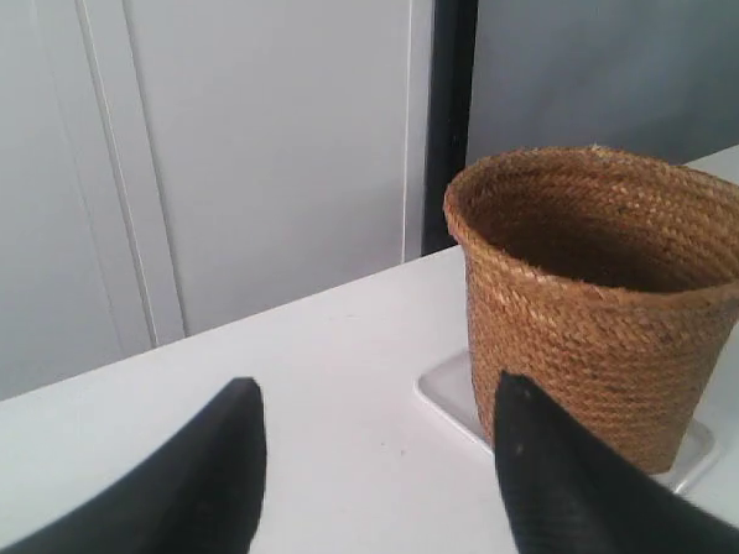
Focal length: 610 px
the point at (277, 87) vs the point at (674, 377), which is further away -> The point at (277, 87).
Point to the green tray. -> I can't answer that: there isn't a green tray in the photo.
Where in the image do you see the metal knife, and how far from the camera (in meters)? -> I don't see any metal knife in this image.
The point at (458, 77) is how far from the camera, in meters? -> 1.086 m.
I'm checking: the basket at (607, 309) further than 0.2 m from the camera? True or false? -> True.
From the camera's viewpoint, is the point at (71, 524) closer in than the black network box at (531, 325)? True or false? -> I can't see the black network box here.
